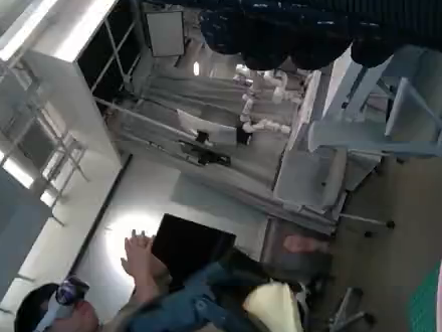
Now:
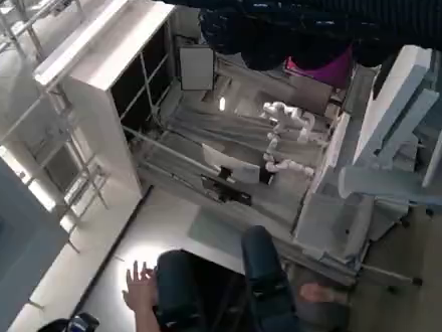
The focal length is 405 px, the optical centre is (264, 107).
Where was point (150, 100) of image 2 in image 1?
[121, 69]
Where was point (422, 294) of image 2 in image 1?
[394, 235]
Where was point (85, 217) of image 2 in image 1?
[67, 191]
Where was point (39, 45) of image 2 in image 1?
out of view
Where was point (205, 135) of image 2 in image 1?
[180, 101]
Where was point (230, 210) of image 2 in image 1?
[210, 173]
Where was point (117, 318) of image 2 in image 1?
[106, 283]
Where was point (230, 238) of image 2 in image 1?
[213, 200]
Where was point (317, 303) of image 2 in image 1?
[300, 253]
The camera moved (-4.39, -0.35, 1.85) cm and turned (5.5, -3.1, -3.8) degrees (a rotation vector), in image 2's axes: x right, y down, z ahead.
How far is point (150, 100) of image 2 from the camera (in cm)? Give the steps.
Match in image 1: (121, 69)
Lens distortion: small
Without the rotation = (121, 69) rotated by (-5.5, 3.1, 3.8) degrees = (147, 100)
Shift in x = 147 - 150 = -3 px, too small to triangulate
Estimated depth ≈ 457.3 cm
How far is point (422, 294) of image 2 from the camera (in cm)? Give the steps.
Match in image 1: (394, 235)
Lens distortion: small
Without the rotation = (394, 235) rotated by (-5.5, 3.1, 3.8) degrees = (413, 292)
Shift in x = 413 - 422 = -9 px, too small to triangulate
Estimated depth ≈ 245.2 cm
